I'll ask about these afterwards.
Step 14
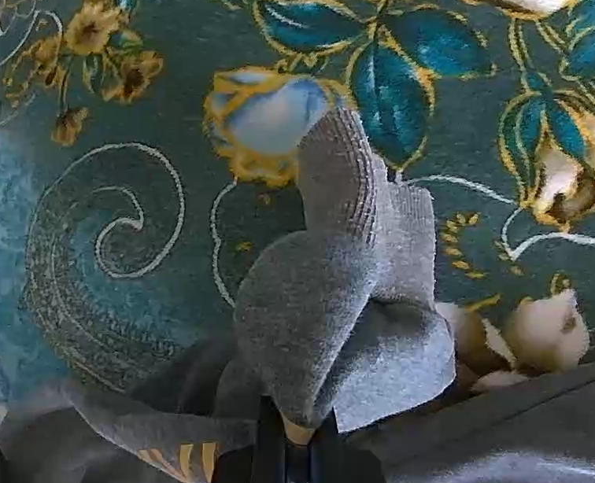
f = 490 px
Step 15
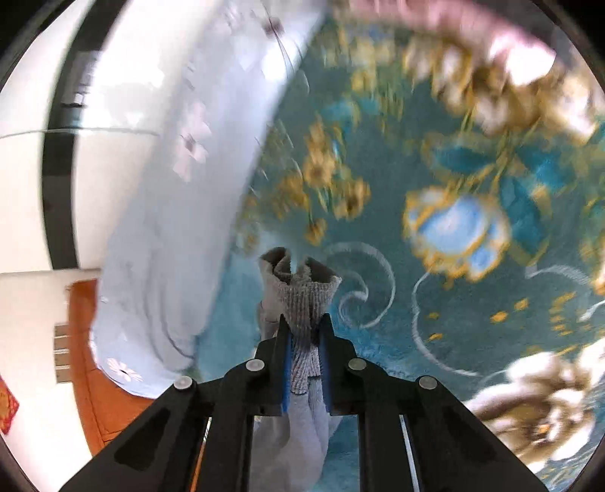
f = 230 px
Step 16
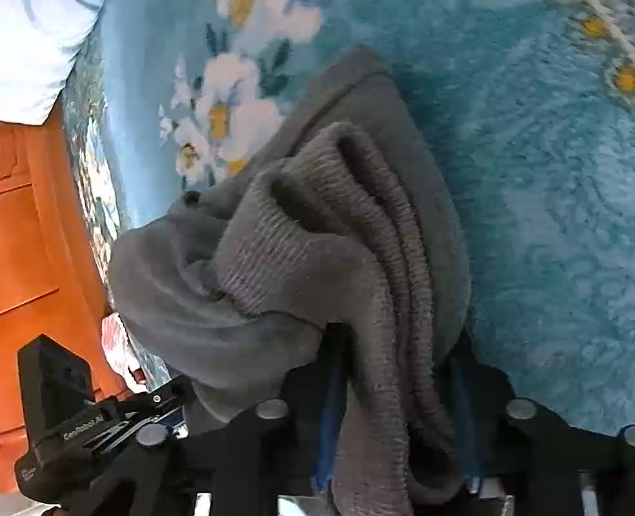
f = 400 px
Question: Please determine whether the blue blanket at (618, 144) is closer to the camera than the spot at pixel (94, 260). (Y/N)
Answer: Y

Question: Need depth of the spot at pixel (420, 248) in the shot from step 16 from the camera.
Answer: 10.8cm

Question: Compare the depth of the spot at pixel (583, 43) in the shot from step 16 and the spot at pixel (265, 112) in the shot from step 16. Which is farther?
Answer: the spot at pixel (265, 112) in the shot from step 16

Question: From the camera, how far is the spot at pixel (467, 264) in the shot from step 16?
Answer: 11.0cm

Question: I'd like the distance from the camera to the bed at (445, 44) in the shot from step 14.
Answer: 22.3cm

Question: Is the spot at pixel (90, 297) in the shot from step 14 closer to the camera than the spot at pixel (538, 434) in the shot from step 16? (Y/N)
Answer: N

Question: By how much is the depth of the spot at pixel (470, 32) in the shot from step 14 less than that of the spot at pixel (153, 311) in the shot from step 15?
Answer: 31.9cm

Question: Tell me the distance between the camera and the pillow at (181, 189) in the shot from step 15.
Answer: 37.4cm

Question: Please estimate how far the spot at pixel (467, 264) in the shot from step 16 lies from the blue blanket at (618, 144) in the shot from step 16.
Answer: 5.5cm

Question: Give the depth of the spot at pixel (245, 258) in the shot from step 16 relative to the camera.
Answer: 11.8cm

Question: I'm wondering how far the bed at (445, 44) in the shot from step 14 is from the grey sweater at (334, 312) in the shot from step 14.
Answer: 17.1cm

